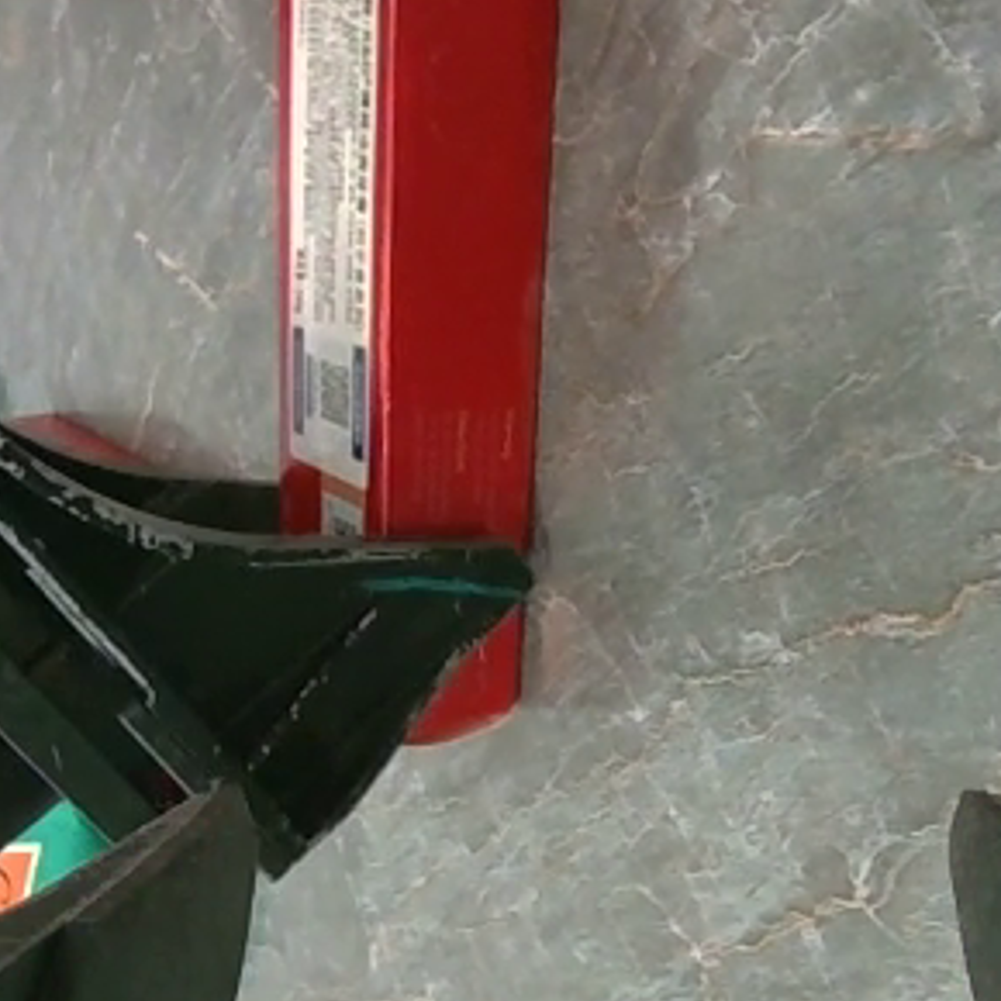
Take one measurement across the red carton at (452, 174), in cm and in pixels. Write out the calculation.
Physical span ≈ 5.7 cm
Edges: (284, 174), (547, 174)
Span in the image = 547 − 284 = 263 px
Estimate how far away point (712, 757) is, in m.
0.273
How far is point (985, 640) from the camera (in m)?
0.217
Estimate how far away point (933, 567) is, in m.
0.223
